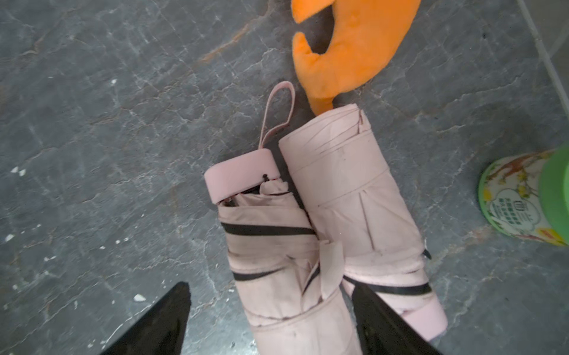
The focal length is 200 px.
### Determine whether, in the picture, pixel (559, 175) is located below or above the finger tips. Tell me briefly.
In the picture, pixel (559, 175) is above the finger tips.

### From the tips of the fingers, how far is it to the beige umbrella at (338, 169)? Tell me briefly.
roughly 7.4 centimetres

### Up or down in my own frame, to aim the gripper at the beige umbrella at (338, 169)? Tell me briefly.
It's up in the gripper's frame.

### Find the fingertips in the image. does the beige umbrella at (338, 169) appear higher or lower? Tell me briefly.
The beige umbrella at (338, 169) is higher in the image.

